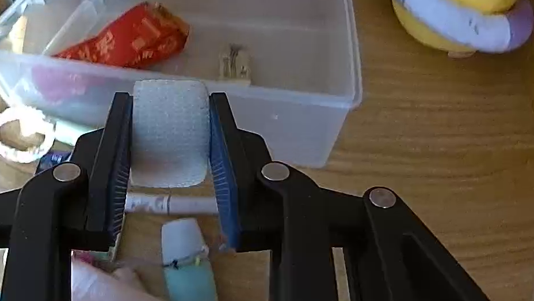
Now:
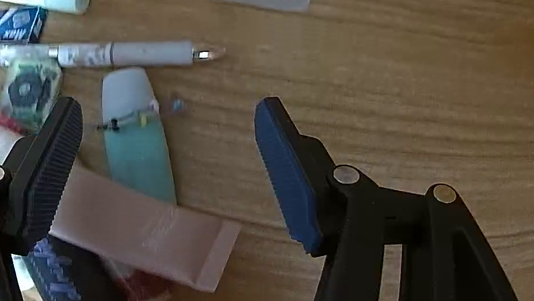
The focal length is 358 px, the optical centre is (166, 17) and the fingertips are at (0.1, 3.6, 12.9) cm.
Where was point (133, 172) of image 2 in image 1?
[188, 298]
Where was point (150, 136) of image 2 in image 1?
[201, 272]
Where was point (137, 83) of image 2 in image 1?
[191, 231]
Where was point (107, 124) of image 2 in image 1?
[169, 264]
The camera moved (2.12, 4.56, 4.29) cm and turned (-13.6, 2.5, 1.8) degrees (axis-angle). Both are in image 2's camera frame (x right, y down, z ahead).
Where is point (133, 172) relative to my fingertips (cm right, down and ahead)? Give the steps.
In image 1: (188, 298)
Lens distortion: too large to triangulate
Estimated depth ≈ 12.8 cm
Right of the camera ≈ -1.2 cm
Down from the camera ≈ 5.9 cm
From the fingertips = (right, down, depth) - fingertips = (-1.2, 5.9, 12.8) - (0.1, 3.6, 12.9) = (-1.3, 2.3, -0.1) cm
Between the fingers? no
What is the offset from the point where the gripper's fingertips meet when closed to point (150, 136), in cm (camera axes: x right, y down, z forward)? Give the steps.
In image 1: (201, 272)
Lens distortion: too large to triangulate
Estimated depth ≈ 13.5 cm
Right of the camera = (x - centre x) · depth / focal length = (150 - 166) · 13.5 / 358 = -0.6 cm
Down from the camera = (y - centre y) · depth / focal length = (136 - 17) · 13.5 / 358 = 4.5 cm
From the fingertips = (right, down, depth) - fingertips = (-0.6, 4.5, 13.5) - (0.1, 3.6, 12.9) = (-0.7, 0.9, 0.6) cm
Between the fingers? maybe
